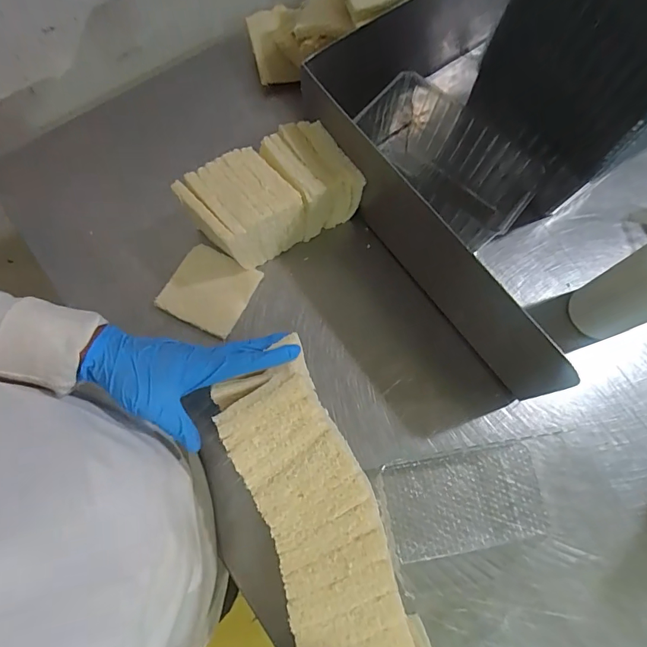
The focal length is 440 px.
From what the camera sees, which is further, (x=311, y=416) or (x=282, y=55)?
(x=282, y=55)

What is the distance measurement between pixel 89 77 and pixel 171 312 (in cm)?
45.8

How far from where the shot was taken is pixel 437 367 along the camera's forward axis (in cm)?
52.4

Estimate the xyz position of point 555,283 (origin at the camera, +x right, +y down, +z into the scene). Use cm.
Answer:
(29.2, -5.0, 55.3)

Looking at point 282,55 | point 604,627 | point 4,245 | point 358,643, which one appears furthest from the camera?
point 4,245

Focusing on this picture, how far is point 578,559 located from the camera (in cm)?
46.0

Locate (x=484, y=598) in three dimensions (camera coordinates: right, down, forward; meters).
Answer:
(0.163, 0.279, 0.446)

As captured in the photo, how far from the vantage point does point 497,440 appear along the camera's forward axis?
0.494 metres

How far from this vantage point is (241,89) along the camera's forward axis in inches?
25.93

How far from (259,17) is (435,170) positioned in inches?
13.15

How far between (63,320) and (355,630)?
0.355 metres

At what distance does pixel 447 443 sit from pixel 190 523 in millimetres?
279

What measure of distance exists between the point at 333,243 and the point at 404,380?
195 mm

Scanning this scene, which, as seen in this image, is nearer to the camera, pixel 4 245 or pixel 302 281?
pixel 302 281

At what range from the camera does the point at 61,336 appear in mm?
360

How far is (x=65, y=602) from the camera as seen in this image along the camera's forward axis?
0.230 metres

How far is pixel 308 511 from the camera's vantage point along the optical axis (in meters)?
0.385

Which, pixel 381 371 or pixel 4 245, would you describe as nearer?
pixel 381 371

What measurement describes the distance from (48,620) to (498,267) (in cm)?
53.8

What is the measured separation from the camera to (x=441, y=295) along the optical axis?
539 mm

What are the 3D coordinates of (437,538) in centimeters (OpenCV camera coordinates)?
(12.1, 22.7, 46.3)

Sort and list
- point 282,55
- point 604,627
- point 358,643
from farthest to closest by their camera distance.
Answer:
point 282,55
point 604,627
point 358,643

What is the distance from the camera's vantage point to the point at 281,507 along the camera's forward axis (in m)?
0.386
